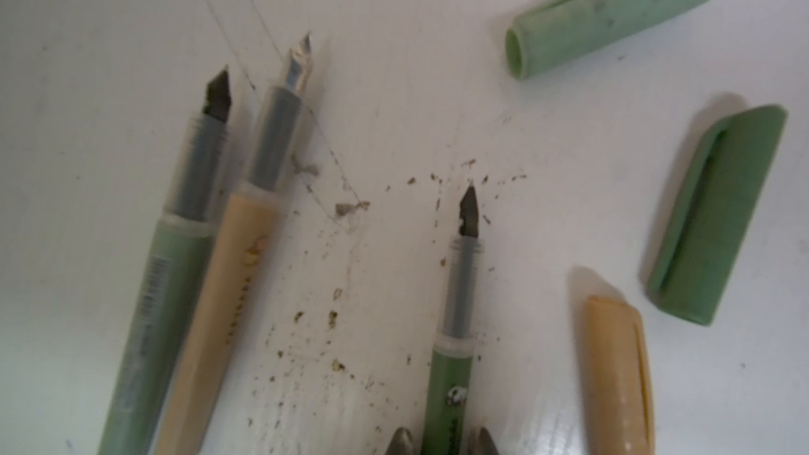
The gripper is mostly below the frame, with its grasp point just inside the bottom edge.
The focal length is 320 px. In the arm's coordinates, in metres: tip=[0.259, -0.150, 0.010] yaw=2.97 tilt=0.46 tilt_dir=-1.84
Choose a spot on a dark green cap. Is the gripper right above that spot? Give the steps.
Dark green cap: pixel (735, 150)
Where the gripper would land: (443, 445)
Error right in the image: about 0.077 m
Error up in the image: about 0.078 m
Image right, in the arm's axes = (cos(yaw), sin(yaw)) = (cos(2.97), sin(2.97)) = (-0.985, 0.171)
Image up, in the arm's axes = (-sin(yaw), cos(yaw)) = (-0.171, -0.985)
Move = error right * image right + error up * image up = 0.077 * (-0.985, 0.171) + 0.078 * (-0.171, -0.985) = (-0.089, -0.064) m
Goal = tip + move = (0.259, -0.150) + (-0.089, -0.064) = (0.170, -0.214) m
Length of the move = sqrt((-0.089)^2 + (-0.064)^2) = 0.110 m
Lined up (within 0.02 m)? 0.110 >= 0.02, so no
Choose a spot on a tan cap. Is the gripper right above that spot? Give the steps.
Tan cap: pixel (619, 382)
Where the gripper would land: (443, 445)
Error right in the image: about 0.047 m
Error up in the image: about 0.020 m
Image right, in the arm's axes = (cos(yaw), sin(yaw)) = (cos(2.97), sin(2.97)) = (-0.985, 0.171)
Image up, in the arm's axes = (-sin(yaw), cos(yaw)) = (-0.171, -0.985)
Move = error right * image right + error up * image up = 0.047 * (-0.985, 0.171) + 0.020 * (-0.171, -0.985) = (-0.050, -0.012) m
Goal = tip + move = (0.259, -0.150) + (-0.050, -0.012) = (0.209, -0.162) m
Length of the move = sqrt((-0.050)^2 + (-0.012)^2) = 0.051 m
Lined up (within 0.02 m)? 0.051 >= 0.02, so no
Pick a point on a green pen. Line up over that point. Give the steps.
Green pen: pixel (181, 243)
Where the gripper would land: (443, 445)
Error right in the image: about -0.072 m
Error up in the image: about 0.057 m
Image right, in the arm's axes = (cos(yaw), sin(yaw)) = (cos(2.97), sin(2.97)) = (-0.985, 0.171)
Image up, in the arm's axes = (-sin(yaw), cos(yaw)) = (-0.171, -0.985)
Move = error right * image right + error up * image up = -0.072 * (-0.985, 0.171) + 0.057 * (-0.171, -0.985) = (0.061, -0.068) m
Goal = tip + move = (0.259, -0.150) + (0.061, -0.068) = (0.320, -0.218) m
Length of the move = sqrt(0.061^2 + (-0.068)^2) = 0.091 m
Lined up before the move (within 0.02 m)? 0.091 >= 0.02, so no
